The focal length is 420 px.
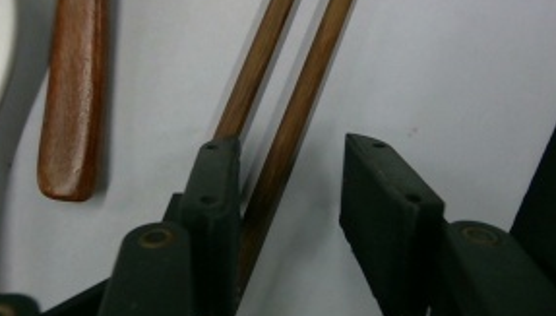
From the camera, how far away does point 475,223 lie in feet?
0.24

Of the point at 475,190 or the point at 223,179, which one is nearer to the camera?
the point at 223,179

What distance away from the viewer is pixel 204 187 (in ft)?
0.25

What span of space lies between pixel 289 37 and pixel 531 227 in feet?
0.27

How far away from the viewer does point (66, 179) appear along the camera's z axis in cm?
10.8

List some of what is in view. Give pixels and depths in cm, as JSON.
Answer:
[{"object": "wooden spoon", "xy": [72, 53], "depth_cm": 10.6}]

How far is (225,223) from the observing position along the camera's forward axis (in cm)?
6.9

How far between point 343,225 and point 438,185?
28 millimetres

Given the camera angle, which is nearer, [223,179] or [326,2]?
[223,179]

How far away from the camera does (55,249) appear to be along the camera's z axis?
0.376ft

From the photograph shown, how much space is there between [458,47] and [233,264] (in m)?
0.08

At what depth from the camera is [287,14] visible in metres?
0.11

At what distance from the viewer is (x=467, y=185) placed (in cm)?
11.6

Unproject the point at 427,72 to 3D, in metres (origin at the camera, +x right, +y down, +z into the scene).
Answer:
(0.040, -0.023, 0.114)

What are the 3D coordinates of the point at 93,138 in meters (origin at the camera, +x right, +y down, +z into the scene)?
(-0.049, -0.005, 0.108)

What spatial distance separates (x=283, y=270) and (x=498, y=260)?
0.06 meters

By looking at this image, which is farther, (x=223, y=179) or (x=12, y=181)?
(x=12, y=181)

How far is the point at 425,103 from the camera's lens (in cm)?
11.4
